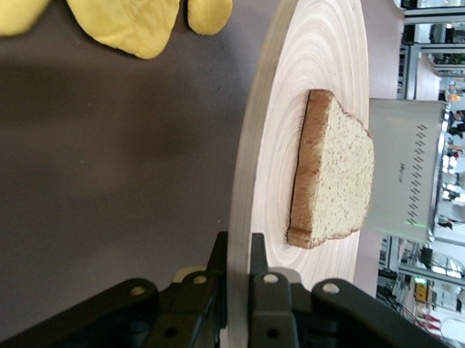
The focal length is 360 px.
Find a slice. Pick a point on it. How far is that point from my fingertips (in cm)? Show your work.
Where the fingertips would meet: pixel (241, 266), depth ≈ 16.4 cm
Slice: pixel (332, 190), depth ≈ 27.4 cm
Forward = object depth - fingertip depth = 27.4 - 16.4 = 11.0 cm
Right of the fingertips ≈ 6.3 cm
Down from the fingertips ≈ -1.8 cm
Straight-line distance = √(forward² + right² + down²) = √(11.0² + 6.3² + (-1.8)²) = 12.8 cm
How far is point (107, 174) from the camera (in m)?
0.218
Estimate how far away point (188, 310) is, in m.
0.095
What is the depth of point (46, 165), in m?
0.184
